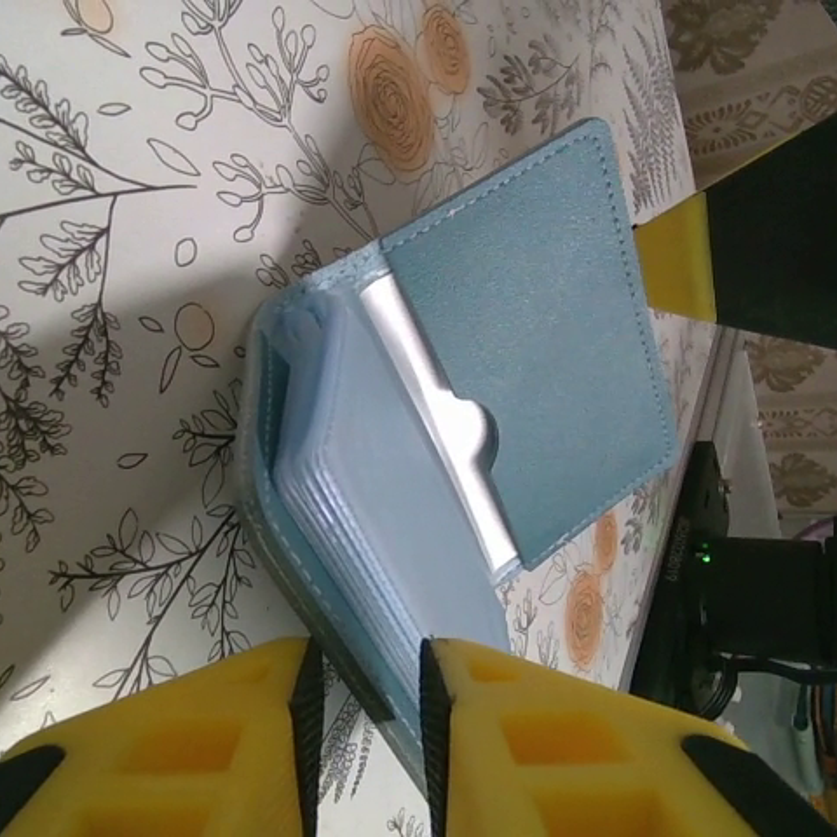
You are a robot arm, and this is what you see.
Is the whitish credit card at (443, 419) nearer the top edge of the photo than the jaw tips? yes
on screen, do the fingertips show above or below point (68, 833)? above
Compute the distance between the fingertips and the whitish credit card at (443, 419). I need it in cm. 7
